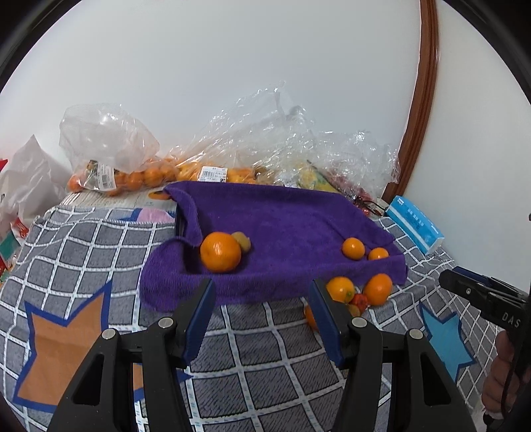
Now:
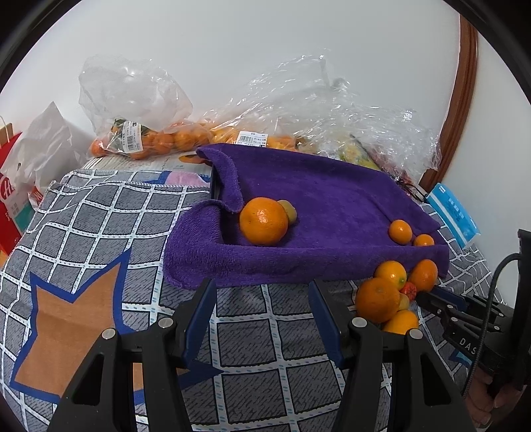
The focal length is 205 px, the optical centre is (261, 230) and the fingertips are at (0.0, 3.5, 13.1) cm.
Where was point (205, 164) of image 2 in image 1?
[172, 200]
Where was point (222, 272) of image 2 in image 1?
[187, 297]
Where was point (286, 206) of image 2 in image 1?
[240, 238]
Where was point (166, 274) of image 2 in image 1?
[142, 300]
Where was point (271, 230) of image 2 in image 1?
[226, 260]
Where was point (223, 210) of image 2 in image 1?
[186, 245]
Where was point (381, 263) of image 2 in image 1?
[330, 280]
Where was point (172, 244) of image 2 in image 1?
[145, 275]
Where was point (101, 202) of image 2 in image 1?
[82, 238]
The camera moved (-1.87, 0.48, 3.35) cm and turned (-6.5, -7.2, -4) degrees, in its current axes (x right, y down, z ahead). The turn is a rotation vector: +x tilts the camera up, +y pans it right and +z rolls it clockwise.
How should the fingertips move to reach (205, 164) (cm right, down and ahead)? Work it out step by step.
Match in image 1: (172, 200)
Lens distortion: small
Corrected for the turn = (172, 200) rotated by (6.5, 7.2, 4) degrees = (202, 172)
Shift in y = 172 - 164 = 8 px, too small to triangulate
Depth by eye ≈ 29.8 cm
Right of the camera ≈ -8.8 cm
Down from the camera ≈ -10.4 cm
From the fingertips = (right, down, depth) - fingertips = (-8.8, -10.4, 29.8) - (0.0, 3.5, 13.1) = (-8.8, -13.9, 16.7) cm
Between the fingers? no
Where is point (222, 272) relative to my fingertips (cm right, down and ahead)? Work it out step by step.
Match in image 1: (187, 297)
Lens distortion: small
Corrected for the turn = (187, 297) rotated by (6.5, 7.2, 4) degrees = (213, 266)
Shift in x = 213 - 222 = -9 px, too small to triangulate
Depth by eye ≈ 14.3 cm
Right of the camera = (x - centre x) * depth / focal length = (222 - 261) * 14.3 / 205 = -2.7 cm
Down from the camera = (y - centre y) * depth / focal length = (272 - 230) * 14.3 / 205 = 2.9 cm
From the fingertips = (right, down, depth) - fingertips = (-2.7, 2.9, 14.3) - (0.0, 3.5, 13.1) = (-2.7, -0.6, 1.2) cm
Between the fingers? maybe
